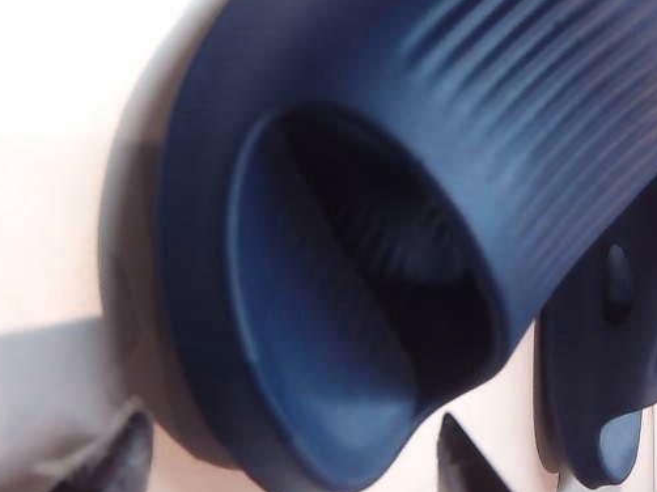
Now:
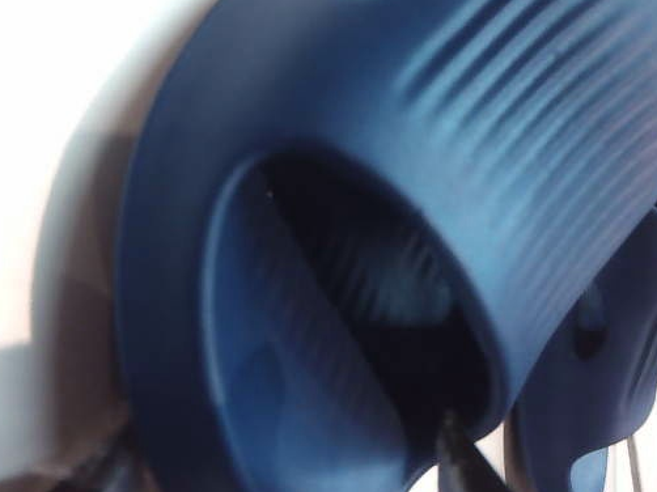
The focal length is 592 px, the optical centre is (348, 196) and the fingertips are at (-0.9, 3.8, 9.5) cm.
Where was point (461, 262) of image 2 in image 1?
[460, 210]
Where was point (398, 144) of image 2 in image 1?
[401, 102]
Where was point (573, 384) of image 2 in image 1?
[602, 349]
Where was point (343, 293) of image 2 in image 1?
[359, 248]
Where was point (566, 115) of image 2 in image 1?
[565, 79]
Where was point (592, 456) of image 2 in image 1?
[622, 421]
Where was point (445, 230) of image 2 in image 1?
[444, 180]
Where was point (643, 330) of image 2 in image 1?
out of view
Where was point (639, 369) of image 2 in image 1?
out of view
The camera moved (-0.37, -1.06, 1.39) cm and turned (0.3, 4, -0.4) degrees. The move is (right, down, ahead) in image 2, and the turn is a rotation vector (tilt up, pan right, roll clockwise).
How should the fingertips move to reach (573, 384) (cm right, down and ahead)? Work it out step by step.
In image 1: (602, 349)
Lens distortion: small
Without the rotation = (602, 349) rotated by (-0.3, -4, 0.4) degrees = (554, 350)
Parallax in y = 350 − 384 = -34 px
Pixels from centre = 350 − 196 = 154 px
Depth = (focal length × move down − pixels from centre × move ahead) / parallax = (592 × (-1.06) − 154 × 1.39) / (-34) = (-627.52 − 214.06) / (-34) = -841.58 / (-34) = 24.8 cm
Right of the camera = (x − centre x) × depth / focal length = (573 − 348) × 24.8 / 592 = 9.4 cm
Down from the camera = (y − centre y) × depth / focal length = (384 − 196) × 24.8 / 592 = 7.9 cm
From the fingertips = (right, down, depth) − fingertips = (9.4, 7.9, 24.8) − (-0.9, 3.8, 9.5) = (10.3, 4.1, 15.3) cm
Between the fingers? no
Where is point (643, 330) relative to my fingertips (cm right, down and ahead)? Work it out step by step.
In image 1: out of view, so can't triangulate
Depth ≈ 24.3 cm
Right of the camera = (x − centre x) × depth / focal length = (643 − 348) × 24.3 / 592 = 12.1 cm
Down from the camera = (y − centre y) × depth / focal length = (330 − 196) × 24.3 / 592 = 5.5 cm
From the fingertips = (right, down, depth) − fingertips = (12.1, 5.5, 24.3) − (-0.9, 3.8, 9.5) = (13.0, 1.7, 14.8) cm
Between the fingers? no
